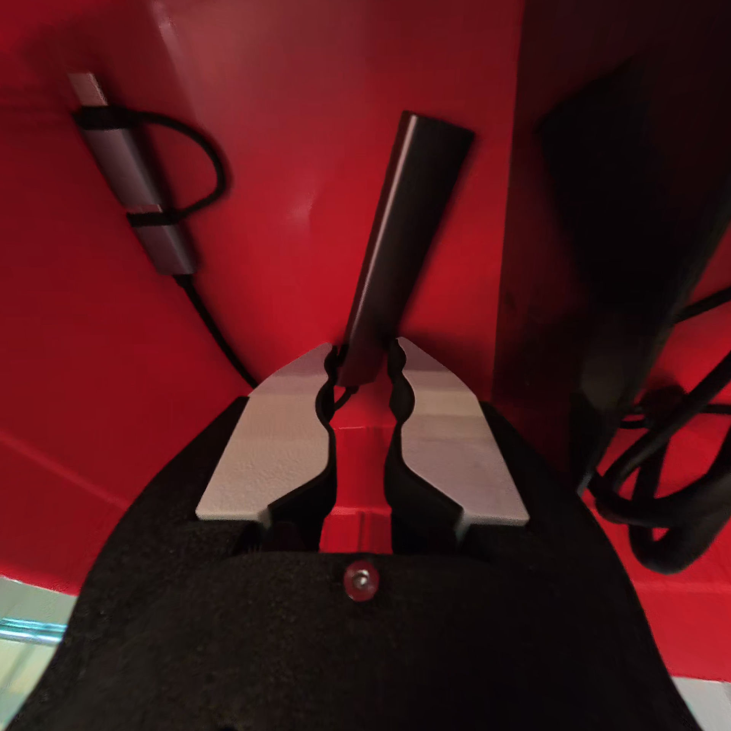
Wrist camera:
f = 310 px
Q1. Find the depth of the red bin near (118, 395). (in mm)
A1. About 106 millimetres from the camera.

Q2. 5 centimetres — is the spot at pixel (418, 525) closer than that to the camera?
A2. no

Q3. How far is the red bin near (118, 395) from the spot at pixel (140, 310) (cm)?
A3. 3.2 centimetres or so.

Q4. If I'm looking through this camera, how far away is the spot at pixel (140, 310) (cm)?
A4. Close to 11.5 centimetres.

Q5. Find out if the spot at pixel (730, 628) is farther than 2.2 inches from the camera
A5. yes

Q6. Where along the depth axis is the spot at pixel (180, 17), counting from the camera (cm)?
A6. 7.9 centimetres or so.

